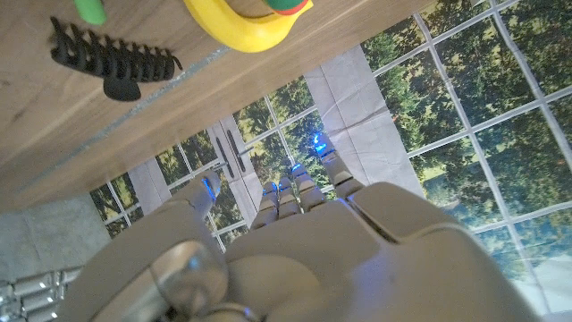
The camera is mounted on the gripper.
Depth comparison of pixel (77, 201) and pixel (198, 95): the farther is pixel (77, 201).
Comparing pixel (118, 108) and pixel (250, 118), the more distant object is pixel (250, 118).
Comparing how far pixel (496, 93) and pixel (100, 161) are from the camera, the farther is pixel (100, 161).
The depth at pixel (414, 122) is 474 millimeters.
The real-world distance between pixel (77, 201) and pixel (414, 122) is approximately 1157 millimeters.
